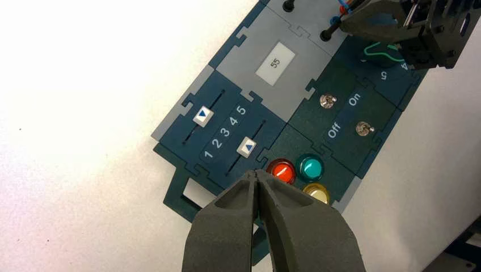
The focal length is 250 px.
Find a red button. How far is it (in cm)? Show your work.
Location: (281, 167)
Edges: (272, 162), (295, 177)
Span in the image = √((295 - 272)² + (177 - 162)²) = 27 px
Physical span ≈ 2.9 cm
Distance from the camera = focal length × physical span / span in the image = 250 × 2.9 / 27 = 26.9 cm
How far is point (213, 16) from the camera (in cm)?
36.8
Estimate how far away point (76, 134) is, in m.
0.327
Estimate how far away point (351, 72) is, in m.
0.294
